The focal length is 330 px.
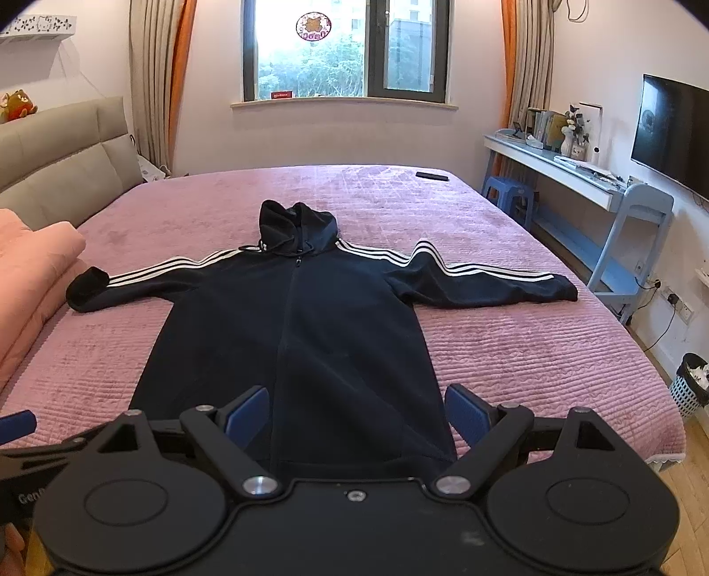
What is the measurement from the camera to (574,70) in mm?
1526

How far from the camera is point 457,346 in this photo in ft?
1.814

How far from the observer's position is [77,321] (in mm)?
573

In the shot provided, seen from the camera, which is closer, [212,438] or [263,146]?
[212,438]

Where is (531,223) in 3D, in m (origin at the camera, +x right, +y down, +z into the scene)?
(1.344, -0.673, 2.250)

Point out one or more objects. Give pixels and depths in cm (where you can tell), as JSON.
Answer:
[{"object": "long dark navy hooded jacket", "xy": [293, 328], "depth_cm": 56.5}, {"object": "dark remote", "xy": [432, 176], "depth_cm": 159.7}, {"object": "blue desk", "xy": [590, 186], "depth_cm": 119.4}, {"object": "waste basket", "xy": [691, 383]}, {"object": "pink bed", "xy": [523, 350], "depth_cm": 54.6}]

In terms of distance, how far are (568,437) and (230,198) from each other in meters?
1.374

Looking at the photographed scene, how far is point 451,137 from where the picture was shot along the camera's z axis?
220.3cm

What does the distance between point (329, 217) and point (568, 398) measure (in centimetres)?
79.9

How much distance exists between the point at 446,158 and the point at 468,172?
0.708 feet

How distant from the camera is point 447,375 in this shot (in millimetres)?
499

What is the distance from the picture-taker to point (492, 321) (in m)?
0.611

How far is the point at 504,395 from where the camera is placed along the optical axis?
1.529 ft

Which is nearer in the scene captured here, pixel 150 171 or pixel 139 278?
pixel 139 278

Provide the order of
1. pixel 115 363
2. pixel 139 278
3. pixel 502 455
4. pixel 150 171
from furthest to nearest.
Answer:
pixel 150 171 → pixel 139 278 → pixel 115 363 → pixel 502 455

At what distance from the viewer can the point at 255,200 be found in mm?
1194

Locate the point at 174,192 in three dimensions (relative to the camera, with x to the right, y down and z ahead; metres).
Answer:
(-0.888, -0.567, 1.340)

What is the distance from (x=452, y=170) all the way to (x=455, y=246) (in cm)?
176.6
